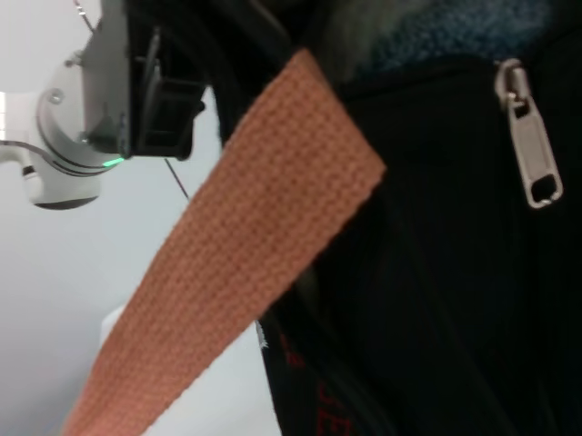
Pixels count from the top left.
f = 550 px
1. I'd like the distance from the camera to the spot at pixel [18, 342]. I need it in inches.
The depth is 31.1 in.
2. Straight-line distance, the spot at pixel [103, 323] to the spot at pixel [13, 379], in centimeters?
Estimated: 14.6 cm.
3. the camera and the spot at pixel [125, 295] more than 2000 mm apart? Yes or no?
no
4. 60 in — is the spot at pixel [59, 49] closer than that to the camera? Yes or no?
yes
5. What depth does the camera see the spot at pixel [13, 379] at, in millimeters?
Estimated at 799 mm.
